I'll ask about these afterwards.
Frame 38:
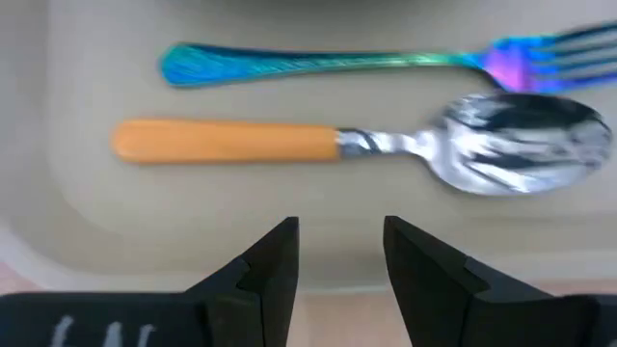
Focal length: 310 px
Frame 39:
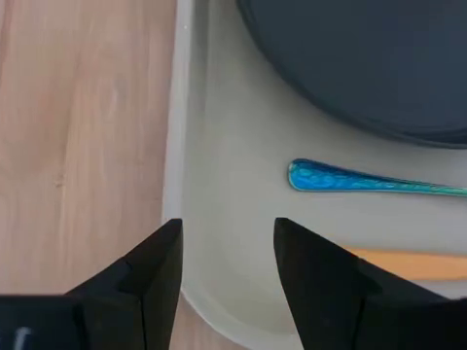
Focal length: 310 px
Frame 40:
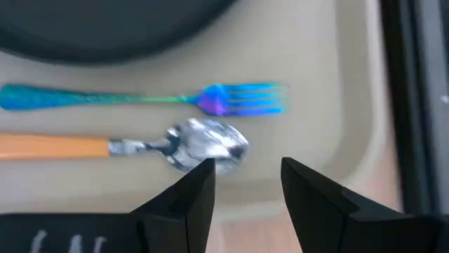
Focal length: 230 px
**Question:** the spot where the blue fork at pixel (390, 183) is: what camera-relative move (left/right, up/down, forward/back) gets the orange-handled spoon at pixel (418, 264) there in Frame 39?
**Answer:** 0.6 cm to the left, 4.6 cm up and 1.6 cm forward

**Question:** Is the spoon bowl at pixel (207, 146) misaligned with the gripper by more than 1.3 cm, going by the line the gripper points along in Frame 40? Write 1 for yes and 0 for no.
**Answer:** 1

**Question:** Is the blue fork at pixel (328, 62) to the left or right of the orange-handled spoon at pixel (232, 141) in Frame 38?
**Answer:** right

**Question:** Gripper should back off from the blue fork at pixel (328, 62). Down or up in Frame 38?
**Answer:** down

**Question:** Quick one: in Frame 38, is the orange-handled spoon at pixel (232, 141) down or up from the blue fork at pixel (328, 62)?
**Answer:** down

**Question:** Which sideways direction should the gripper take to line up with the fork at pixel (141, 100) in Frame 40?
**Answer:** left

